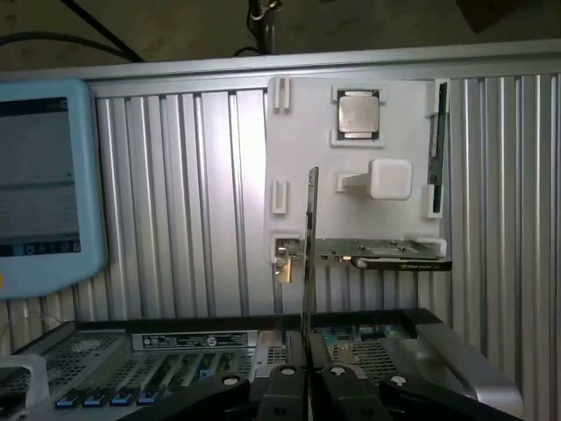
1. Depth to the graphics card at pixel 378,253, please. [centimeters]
31.6 cm
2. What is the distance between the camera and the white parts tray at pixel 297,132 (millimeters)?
379 mm
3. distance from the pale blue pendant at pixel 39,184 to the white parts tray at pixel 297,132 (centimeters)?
28.1 cm
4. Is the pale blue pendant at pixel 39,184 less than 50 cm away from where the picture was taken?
yes
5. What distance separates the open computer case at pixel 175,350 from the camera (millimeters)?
382 mm
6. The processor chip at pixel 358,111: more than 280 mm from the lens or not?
yes
